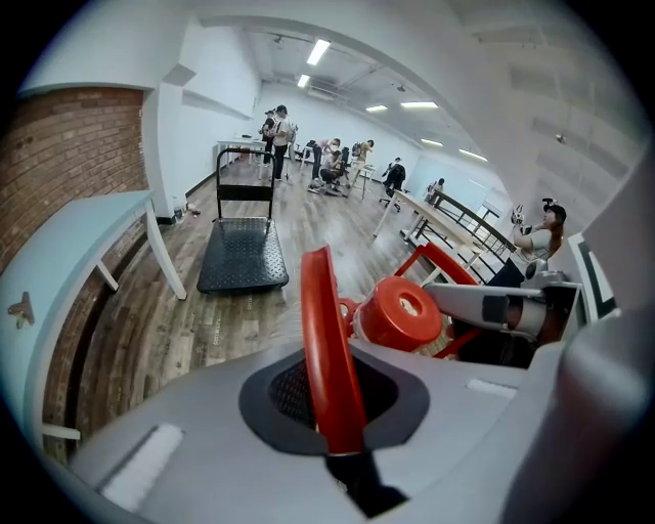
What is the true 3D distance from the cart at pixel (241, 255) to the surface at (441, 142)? ~839.3 cm
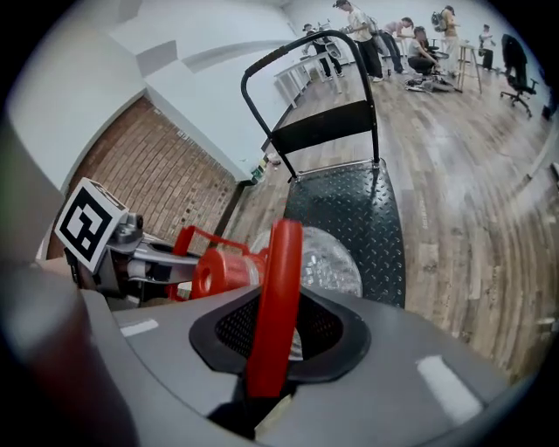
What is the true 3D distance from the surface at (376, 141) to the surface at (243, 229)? ~114.0 cm
